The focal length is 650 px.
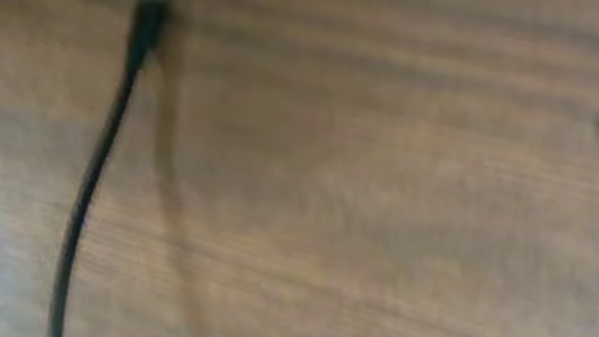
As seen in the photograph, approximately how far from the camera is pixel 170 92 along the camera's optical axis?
210mm

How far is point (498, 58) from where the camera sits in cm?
19.8

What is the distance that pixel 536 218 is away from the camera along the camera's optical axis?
7.61 inches

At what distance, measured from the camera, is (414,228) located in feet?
0.648

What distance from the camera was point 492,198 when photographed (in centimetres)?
19.5

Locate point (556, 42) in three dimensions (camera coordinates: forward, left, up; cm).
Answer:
(19.6, -7.2, 3.6)

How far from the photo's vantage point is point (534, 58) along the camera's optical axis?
0.196m

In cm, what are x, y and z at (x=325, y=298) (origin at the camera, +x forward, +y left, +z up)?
(19.9, -0.7, -3.9)

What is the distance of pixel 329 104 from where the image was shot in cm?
20.3

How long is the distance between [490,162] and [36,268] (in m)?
0.149

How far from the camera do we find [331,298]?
199mm

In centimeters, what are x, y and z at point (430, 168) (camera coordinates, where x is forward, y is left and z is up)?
(19.8, -3.7, 0.0)

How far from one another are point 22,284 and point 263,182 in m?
0.091

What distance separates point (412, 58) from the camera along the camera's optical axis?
0.659 ft

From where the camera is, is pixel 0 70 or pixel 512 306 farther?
pixel 0 70

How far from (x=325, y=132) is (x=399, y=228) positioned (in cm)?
3.6

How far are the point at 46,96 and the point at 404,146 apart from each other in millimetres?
122

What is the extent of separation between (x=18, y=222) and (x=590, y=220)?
0.581ft

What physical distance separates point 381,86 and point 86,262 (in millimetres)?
111
